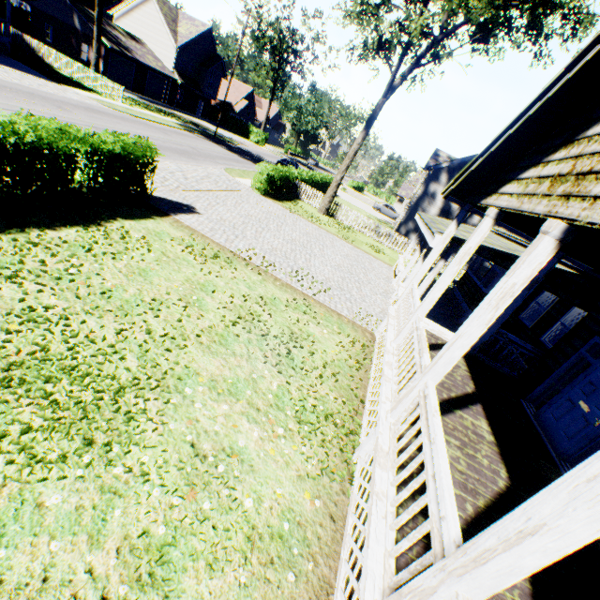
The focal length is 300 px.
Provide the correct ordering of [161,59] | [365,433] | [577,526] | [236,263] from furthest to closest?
[161,59]
[236,263]
[365,433]
[577,526]

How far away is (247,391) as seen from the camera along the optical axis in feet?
17.8

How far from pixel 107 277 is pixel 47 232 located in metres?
1.98

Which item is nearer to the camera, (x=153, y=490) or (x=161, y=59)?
(x=153, y=490)

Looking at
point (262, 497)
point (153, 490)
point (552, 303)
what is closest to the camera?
point (153, 490)

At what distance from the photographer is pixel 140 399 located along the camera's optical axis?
4414 millimetres

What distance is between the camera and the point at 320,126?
7075 cm

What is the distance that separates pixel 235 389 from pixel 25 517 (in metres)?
2.91

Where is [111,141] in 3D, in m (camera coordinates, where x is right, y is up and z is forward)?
(-5.40, 4.54, 8.58)

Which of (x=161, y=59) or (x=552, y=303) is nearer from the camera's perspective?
(x=552, y=303)

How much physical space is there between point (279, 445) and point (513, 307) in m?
7.31

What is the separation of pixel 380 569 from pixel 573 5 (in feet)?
105

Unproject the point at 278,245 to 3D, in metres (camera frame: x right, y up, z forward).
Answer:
(-0.91, 2.36, 12.89)

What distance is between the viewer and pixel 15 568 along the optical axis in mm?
2633

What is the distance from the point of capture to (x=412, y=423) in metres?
5.05

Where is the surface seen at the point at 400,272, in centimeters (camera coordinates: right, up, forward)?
(497, 136, 1480)

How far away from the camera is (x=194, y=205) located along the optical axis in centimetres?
1242

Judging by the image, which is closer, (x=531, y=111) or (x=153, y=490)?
(x=153, y=490)

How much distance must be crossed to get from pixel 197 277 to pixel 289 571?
20.9 ft

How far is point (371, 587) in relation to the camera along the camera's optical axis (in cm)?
270

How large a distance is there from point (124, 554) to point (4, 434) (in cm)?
189

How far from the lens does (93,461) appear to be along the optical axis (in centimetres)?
349

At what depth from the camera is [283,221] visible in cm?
1652
